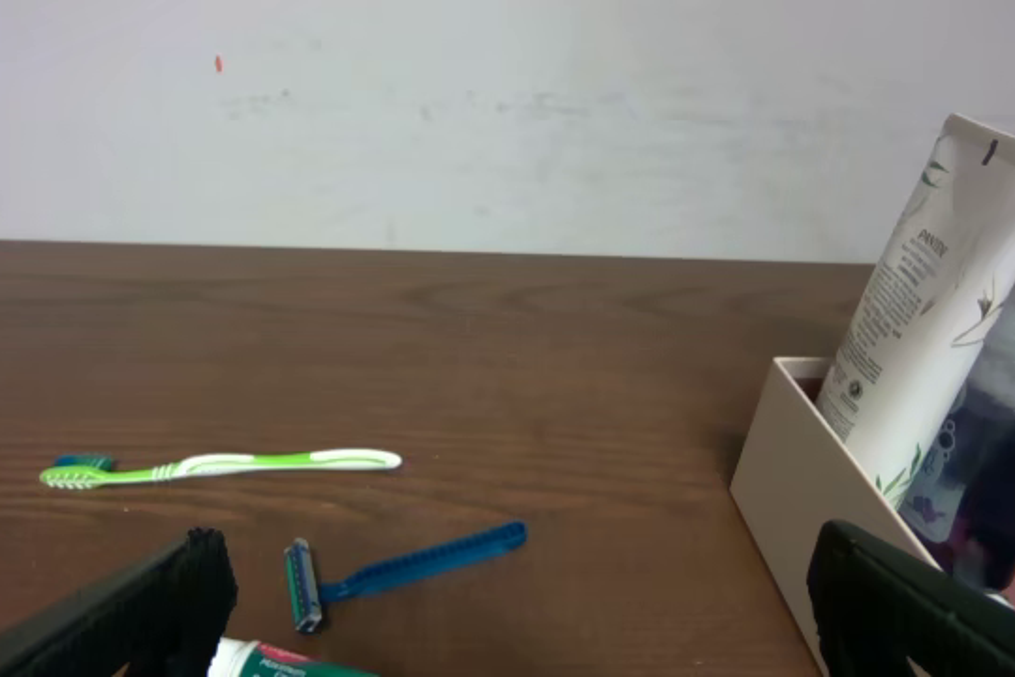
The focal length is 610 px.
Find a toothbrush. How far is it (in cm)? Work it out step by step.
Pixel: (81, 471)
Edge pixels: (42, 472), (399, 465)
Span in the image = √((399 − 42)² + (472 − 465)²) = 357 px
Physical span ≈ 19.2 cm
Distance from the camera = focal length × physical span / span in the image = 610 × 19.2 / 357 = 32.8 cm
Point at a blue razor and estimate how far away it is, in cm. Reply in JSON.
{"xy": [395, 572], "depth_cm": 28.9}
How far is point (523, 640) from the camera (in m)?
0.266
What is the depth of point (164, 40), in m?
0.507
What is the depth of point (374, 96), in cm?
54.1
